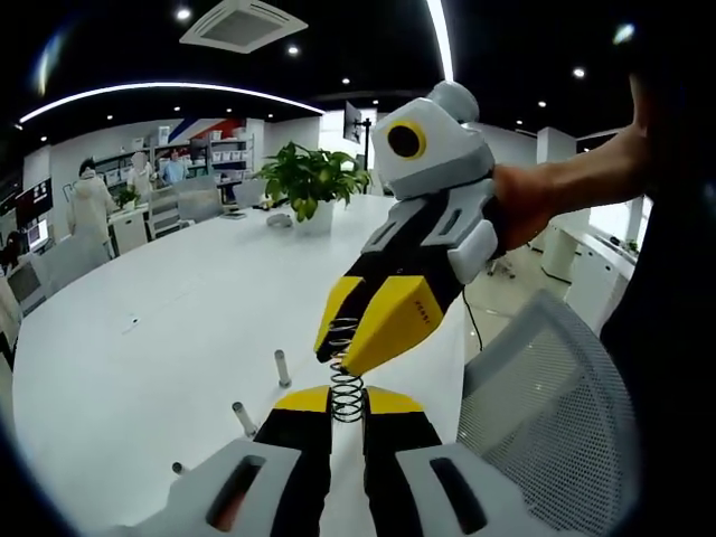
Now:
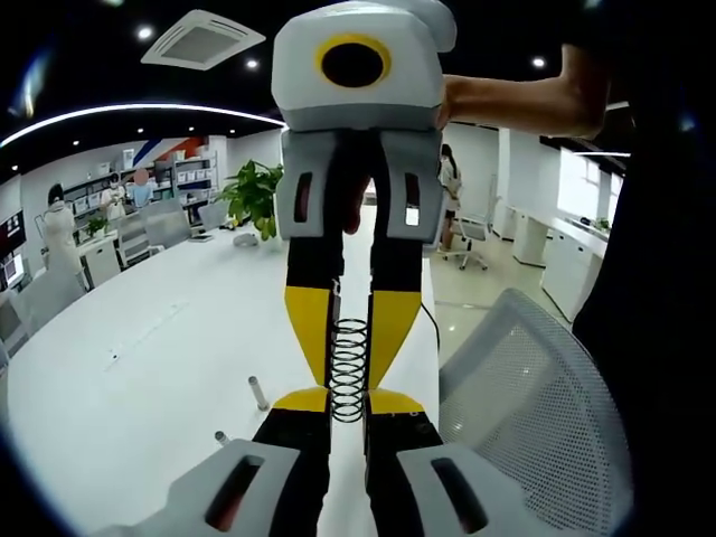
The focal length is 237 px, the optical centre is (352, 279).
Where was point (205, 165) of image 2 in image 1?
[241, 146]
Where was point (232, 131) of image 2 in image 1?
[270, 115]
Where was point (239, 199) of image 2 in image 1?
[278, 179]
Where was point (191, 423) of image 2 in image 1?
[207, 392]
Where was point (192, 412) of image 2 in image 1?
[210, 381]
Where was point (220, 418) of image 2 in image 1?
[240, 389]
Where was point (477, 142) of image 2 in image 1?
[515, 148]
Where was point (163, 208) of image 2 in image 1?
[197, 185]
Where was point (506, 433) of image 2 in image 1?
[523, 436]
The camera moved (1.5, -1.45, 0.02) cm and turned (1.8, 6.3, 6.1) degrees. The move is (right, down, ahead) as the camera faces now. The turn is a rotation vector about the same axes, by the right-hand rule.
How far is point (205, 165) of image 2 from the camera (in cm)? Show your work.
Match in image 1: (241, 146)
Lens distortion: too large to triangulate
Estimated depth ≈ 497.0 cm
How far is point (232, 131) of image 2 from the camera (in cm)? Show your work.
Match in image 1: (270, 115)
Lens distortion: too large to triangulate
Estimated depth ≈ 534.2 cm
